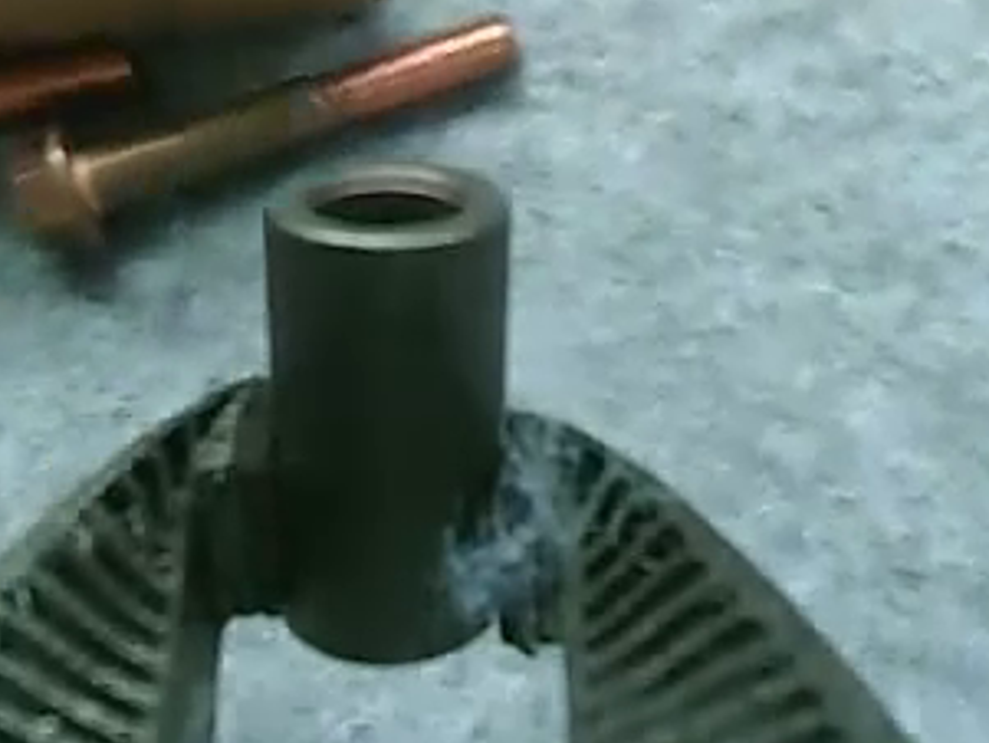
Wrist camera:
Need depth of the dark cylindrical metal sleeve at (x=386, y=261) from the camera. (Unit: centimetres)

10

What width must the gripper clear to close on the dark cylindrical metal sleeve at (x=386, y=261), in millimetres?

17

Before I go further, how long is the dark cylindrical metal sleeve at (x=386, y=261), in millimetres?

37

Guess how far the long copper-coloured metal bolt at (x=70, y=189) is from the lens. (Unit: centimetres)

21

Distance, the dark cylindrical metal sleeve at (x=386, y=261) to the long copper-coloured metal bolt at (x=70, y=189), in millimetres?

116

